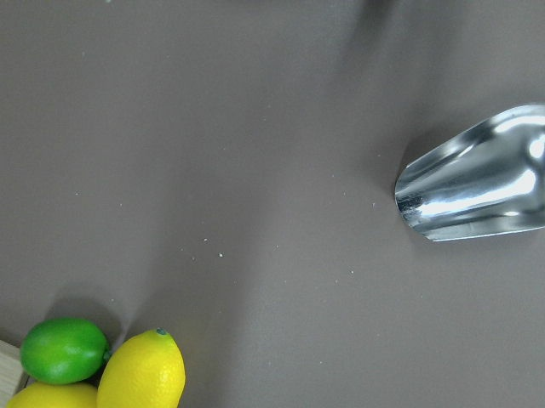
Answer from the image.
Prompt: How far off is the spot at pixel 138,224 from whoever took this picture, in cm? No need to be exact. Write numbers in words.
Response: Thirty-five centimetres.

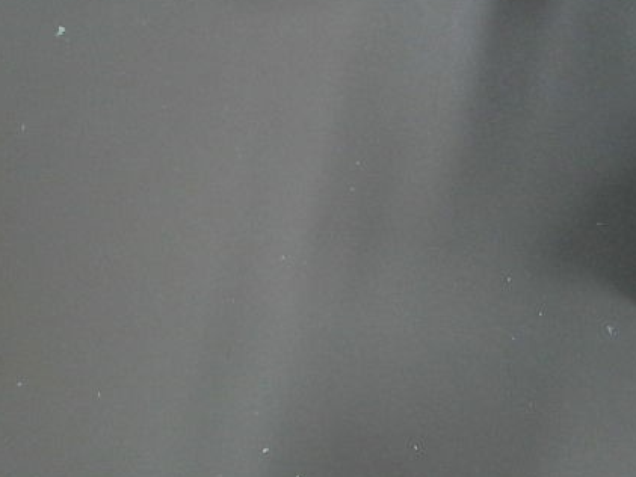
Prompt: How far off is the spot at pixel 564,358 from whoever took this picture, in cm? No need to be exact. Write numbers in words.
Response: Twenty-eight centimetres.

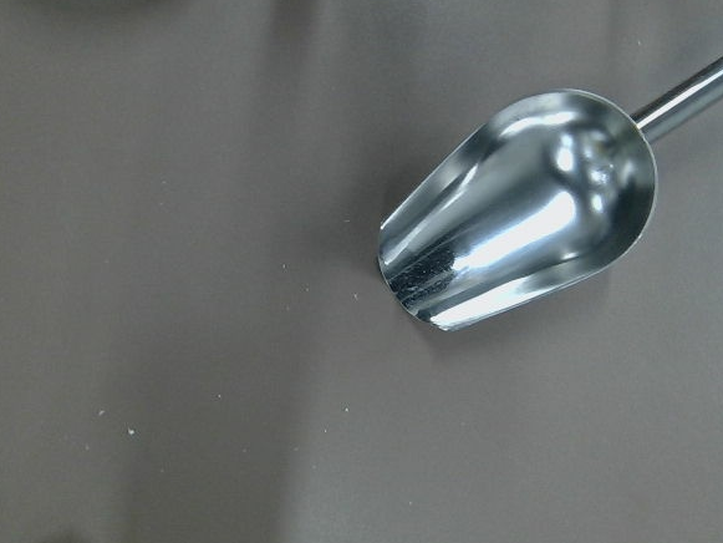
Prompt: How far off is the spot at pixel 371,156 from whoever took this picture, in cm? No need to be exact. Write numbers in words.
Response: Thirty-three centimetres.

